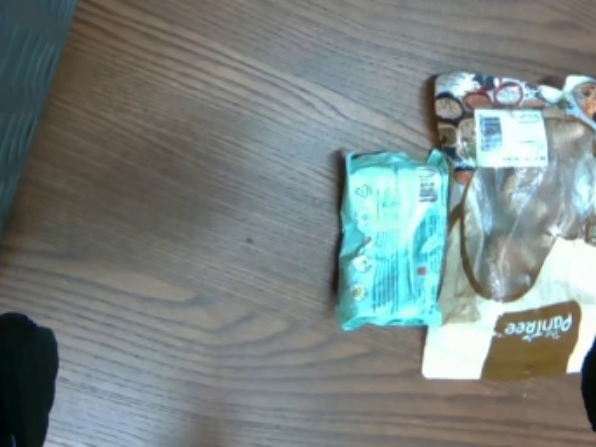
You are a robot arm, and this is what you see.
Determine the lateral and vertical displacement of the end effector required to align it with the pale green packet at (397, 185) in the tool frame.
Right by 5.4 centimeters and down by 11.7 centimeters.
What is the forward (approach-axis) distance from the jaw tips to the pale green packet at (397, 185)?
Approximately 26.2 centimeters.
